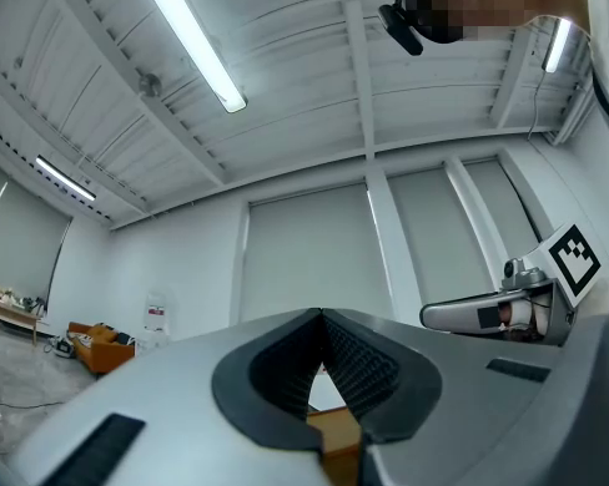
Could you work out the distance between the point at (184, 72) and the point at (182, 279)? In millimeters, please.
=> 2312 mm
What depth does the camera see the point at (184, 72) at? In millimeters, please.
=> 1004 mm
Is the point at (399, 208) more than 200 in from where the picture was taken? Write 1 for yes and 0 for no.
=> 0
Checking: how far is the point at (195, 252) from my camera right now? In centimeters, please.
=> 240.4 cm
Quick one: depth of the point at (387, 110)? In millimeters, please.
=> 1576 mm
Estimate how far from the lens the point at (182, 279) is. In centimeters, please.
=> 231.5 cm
